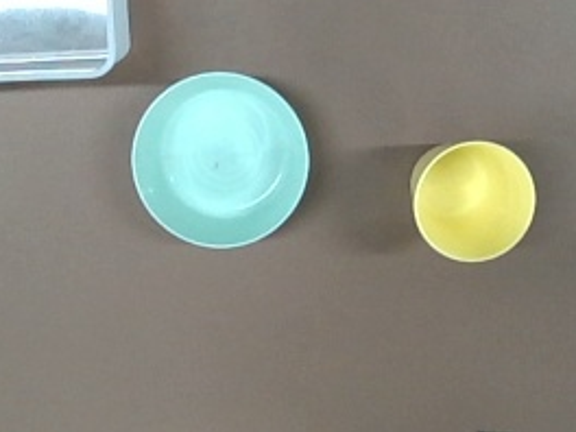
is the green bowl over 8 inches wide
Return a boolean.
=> False
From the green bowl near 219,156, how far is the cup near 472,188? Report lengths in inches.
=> Approx. 7.2 inches
